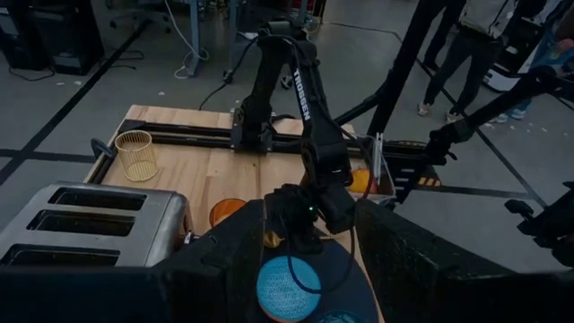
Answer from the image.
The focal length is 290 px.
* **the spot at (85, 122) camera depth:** 208 cm.
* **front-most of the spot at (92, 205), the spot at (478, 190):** The spot at (92, 205).
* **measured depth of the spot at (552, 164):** 261 cm.
